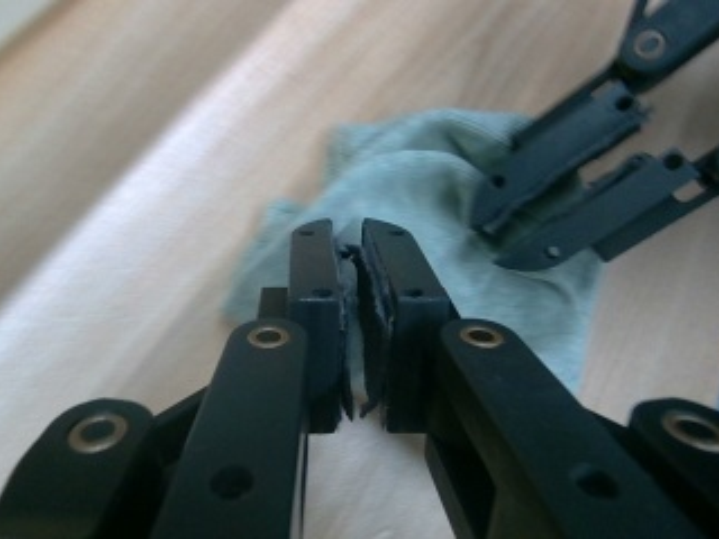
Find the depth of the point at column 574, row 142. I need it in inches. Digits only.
4.2
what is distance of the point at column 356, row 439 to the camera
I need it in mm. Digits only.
118
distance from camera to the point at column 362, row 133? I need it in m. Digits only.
0.136
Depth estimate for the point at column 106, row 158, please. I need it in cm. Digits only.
11.7
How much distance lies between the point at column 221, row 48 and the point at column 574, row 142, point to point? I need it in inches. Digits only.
3.8
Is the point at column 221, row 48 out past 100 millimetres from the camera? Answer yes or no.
Yes
